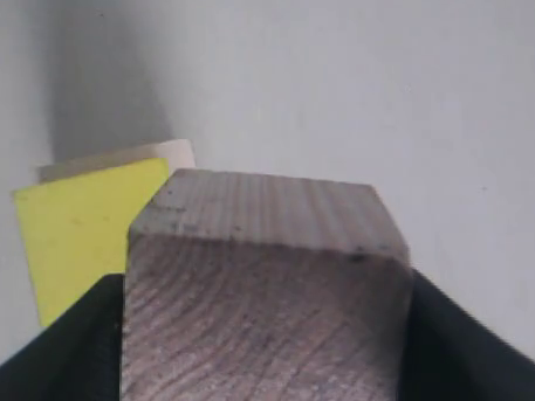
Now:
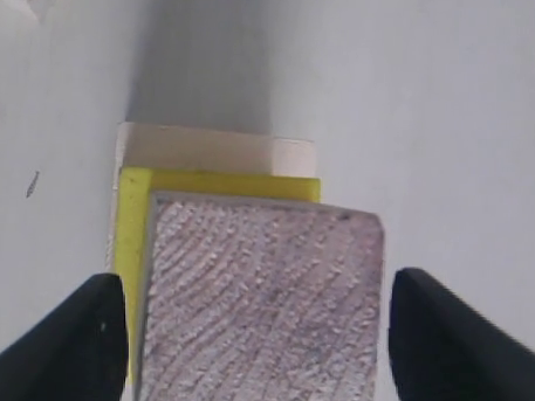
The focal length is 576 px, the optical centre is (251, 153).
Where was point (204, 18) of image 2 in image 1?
[93, 74]
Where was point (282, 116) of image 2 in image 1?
[182, 130]
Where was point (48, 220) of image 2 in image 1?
[16, 273]
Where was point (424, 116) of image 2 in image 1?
[299, 93]
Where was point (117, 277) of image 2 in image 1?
on the gripper
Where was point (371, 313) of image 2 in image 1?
moved
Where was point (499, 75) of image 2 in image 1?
[350, 41]
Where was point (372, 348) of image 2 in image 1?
moved
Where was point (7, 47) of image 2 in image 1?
out of view
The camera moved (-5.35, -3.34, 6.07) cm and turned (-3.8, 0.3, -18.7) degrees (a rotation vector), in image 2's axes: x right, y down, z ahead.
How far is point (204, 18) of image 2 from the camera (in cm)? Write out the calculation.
In image 1: (93, 74)
Lens distortion: small
With the camera's turn undone = (93, 74) rotated by (3.8, -0.3, 18.7) degrees = (128, -13)
Shift in x = 128 - 204 = -76 px
Pixels from centre = 128 - 251 = -123 px
Depth = (focal length * move right - pixels from centre * move ahead) / shift = (576 * (-5.35) - (-123) * 6.07) / (-76) = (-3081.6 - (-746.61)) / (-76) = -2334.99 / (-76) = 30.7 cm
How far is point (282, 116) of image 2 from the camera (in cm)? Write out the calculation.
In image 1: (182, 130)
Lens distortion: small
With the camera's turn undone = (182, 130) rotated by (3.8, -0.3, 18.7) degrees = (196, 71)
Shift in x = 196 - 282 = -86 px
Pixels from centre = 196 - 251 = -55 px
Depth = (focal length * move right - pixels from centre * move ahead) / shift = (576 * (-5.35) - (-55) * 6.07) / (-86) = (-3081.6 - (-333.85)) / (-86) = -2747.75 / (-86) = 32.0 cm
